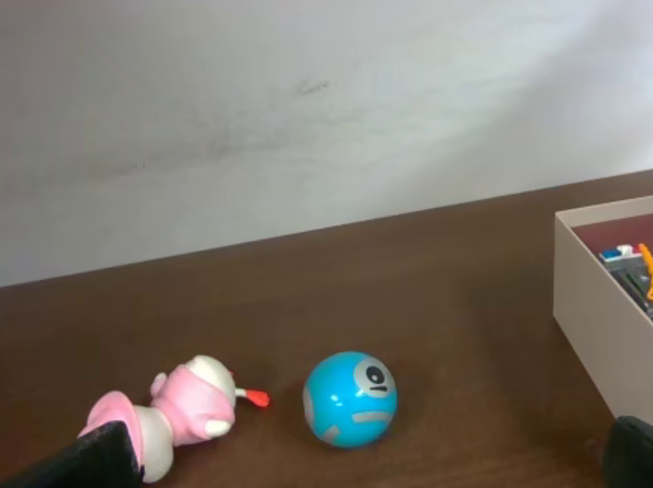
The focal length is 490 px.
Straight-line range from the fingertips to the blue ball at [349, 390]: 19.7 centimetres.
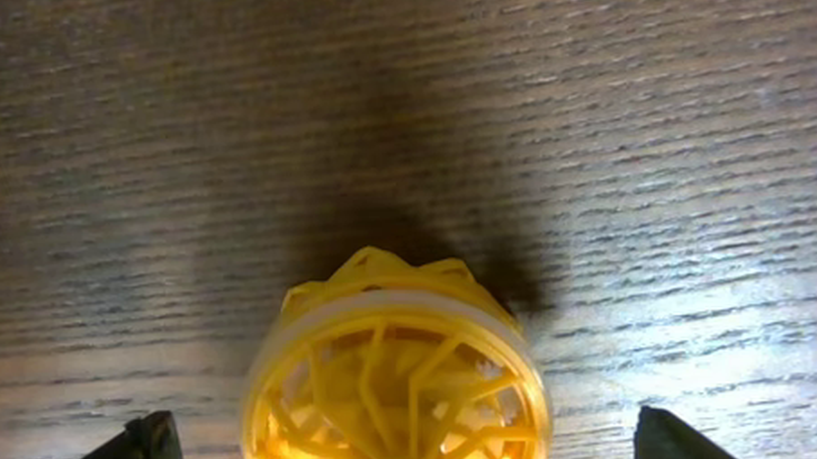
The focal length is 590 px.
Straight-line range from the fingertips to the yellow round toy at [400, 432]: 0.7 centimetres.
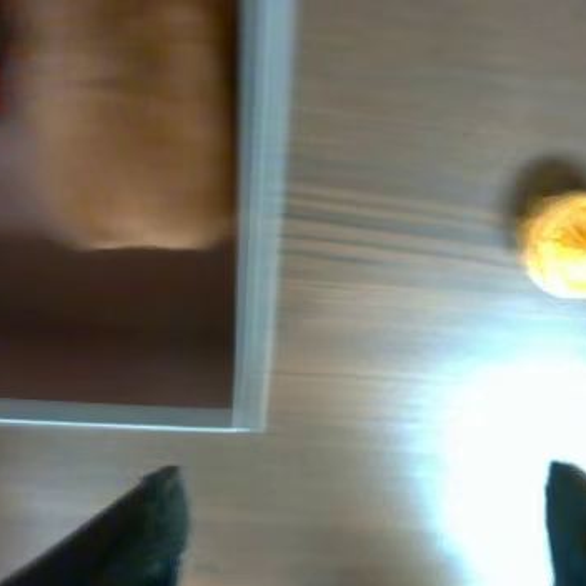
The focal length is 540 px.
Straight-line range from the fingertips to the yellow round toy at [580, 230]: 21.5 centimetres.
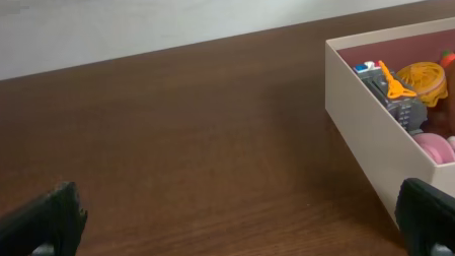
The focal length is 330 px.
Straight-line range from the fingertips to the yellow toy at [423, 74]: 30.2 centimetres.
